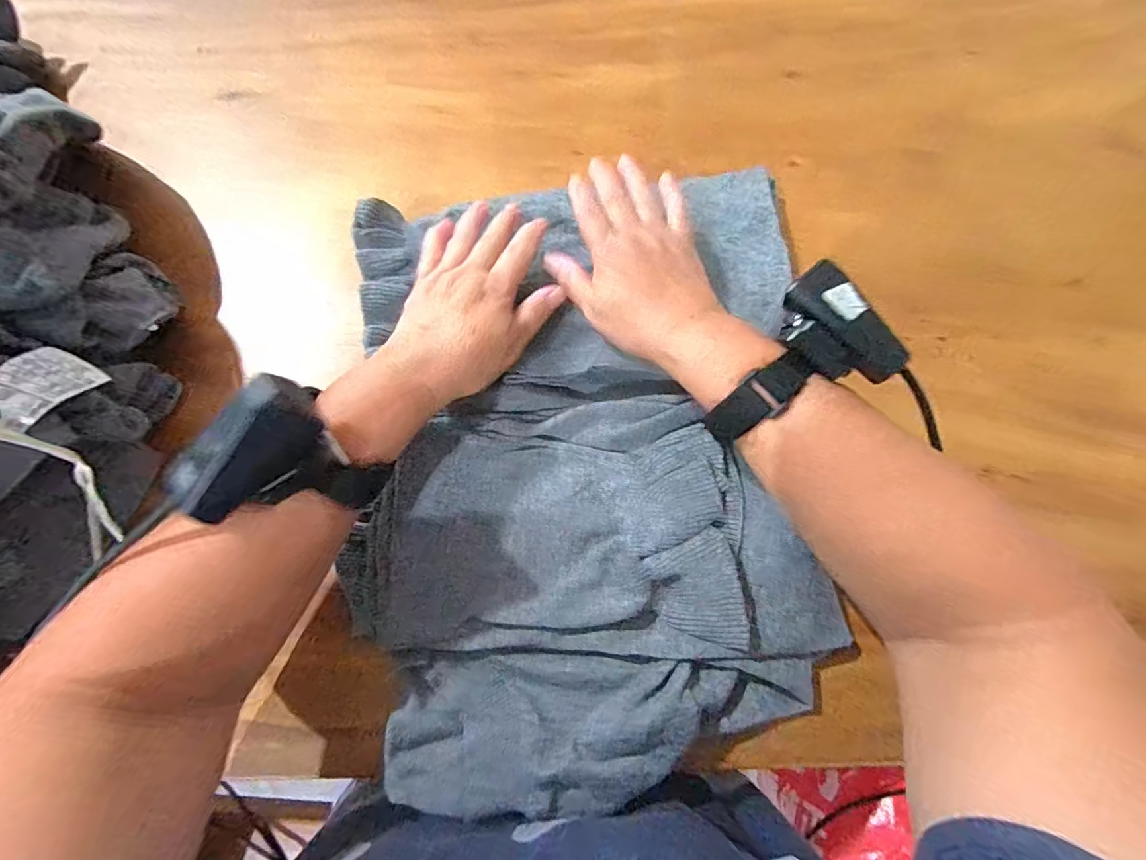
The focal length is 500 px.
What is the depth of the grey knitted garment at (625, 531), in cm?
32.7
